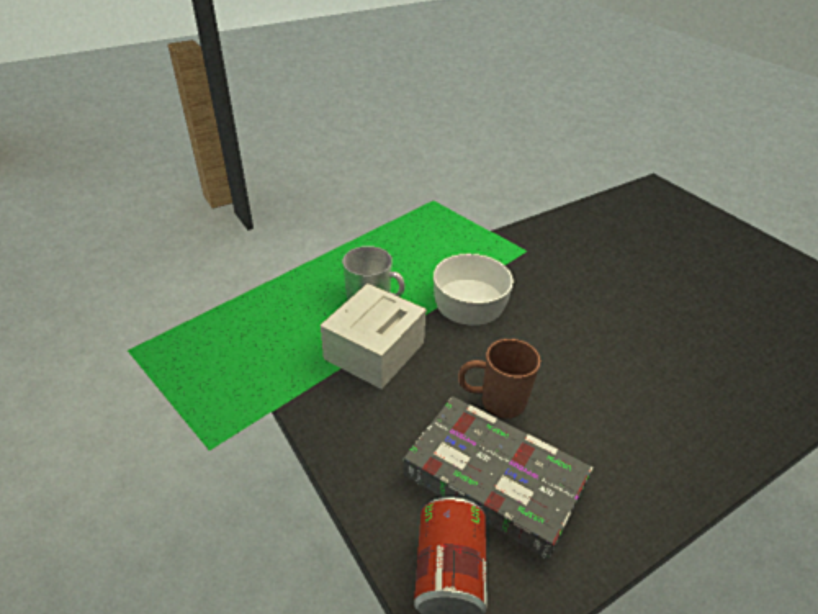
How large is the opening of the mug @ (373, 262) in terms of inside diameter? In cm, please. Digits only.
7.8
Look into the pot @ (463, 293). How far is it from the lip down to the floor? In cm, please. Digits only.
5.1
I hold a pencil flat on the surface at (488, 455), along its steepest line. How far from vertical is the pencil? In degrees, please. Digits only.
90
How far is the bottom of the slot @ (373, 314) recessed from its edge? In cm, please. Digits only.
0.6
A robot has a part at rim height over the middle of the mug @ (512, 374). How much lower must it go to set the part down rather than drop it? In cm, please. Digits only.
8.9
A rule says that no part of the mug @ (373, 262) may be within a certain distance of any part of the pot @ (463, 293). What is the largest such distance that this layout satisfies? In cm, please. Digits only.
5.0
